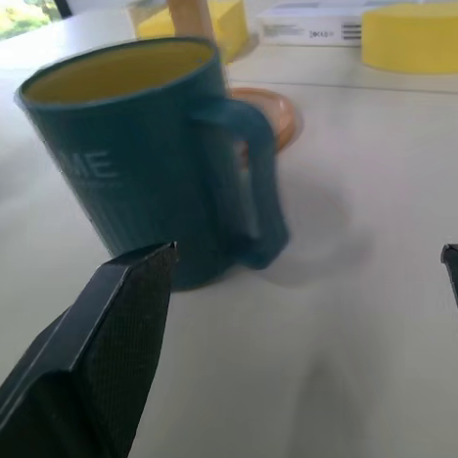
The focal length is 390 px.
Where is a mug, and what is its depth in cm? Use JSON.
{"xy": [146, 156], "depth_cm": 13.5}
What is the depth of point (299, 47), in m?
0.436
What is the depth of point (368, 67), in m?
0.361
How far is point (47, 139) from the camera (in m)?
0.137
